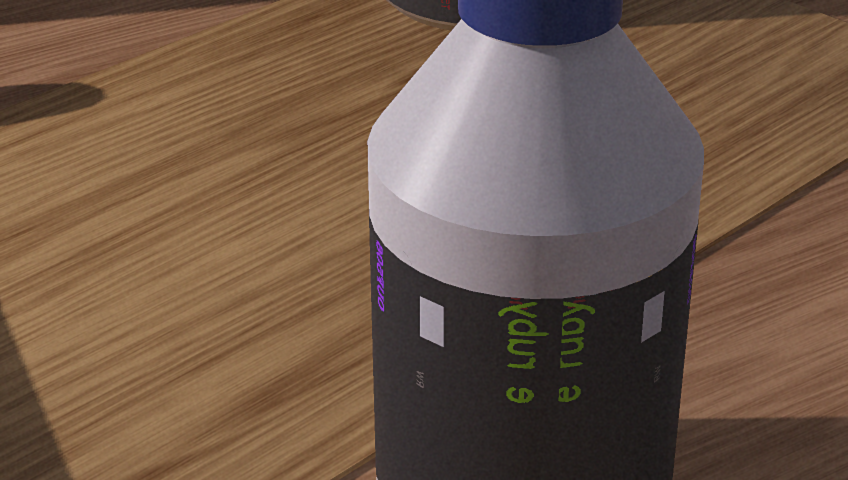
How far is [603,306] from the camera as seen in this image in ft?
1.004

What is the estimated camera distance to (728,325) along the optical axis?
1.420 feet

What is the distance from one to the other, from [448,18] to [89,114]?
0.126 m

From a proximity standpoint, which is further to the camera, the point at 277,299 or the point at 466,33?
the point at 277,299

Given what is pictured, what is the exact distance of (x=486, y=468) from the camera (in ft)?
1.071

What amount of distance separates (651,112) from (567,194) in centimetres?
2.4

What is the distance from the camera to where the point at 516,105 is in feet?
0.973

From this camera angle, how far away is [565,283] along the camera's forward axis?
0.988 ft

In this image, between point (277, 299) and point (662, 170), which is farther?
point (277, 299)

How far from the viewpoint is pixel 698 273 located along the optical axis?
453 millimetres

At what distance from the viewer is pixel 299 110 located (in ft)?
1.728

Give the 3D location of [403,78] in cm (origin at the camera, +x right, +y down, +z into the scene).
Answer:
(-0.7, -5.2, 54.4)

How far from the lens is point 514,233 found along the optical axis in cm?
29.6

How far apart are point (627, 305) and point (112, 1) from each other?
1.114 ft

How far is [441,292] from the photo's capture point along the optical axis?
0.309m

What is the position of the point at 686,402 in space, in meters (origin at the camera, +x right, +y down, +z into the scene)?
(0.064, 0.039, 0.407)

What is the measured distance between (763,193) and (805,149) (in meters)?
0.030

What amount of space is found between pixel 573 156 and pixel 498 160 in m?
0.013

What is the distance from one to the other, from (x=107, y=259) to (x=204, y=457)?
0.090 metres

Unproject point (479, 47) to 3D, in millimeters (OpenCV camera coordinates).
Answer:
(10, -35, 301)

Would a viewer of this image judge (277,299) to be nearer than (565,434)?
No
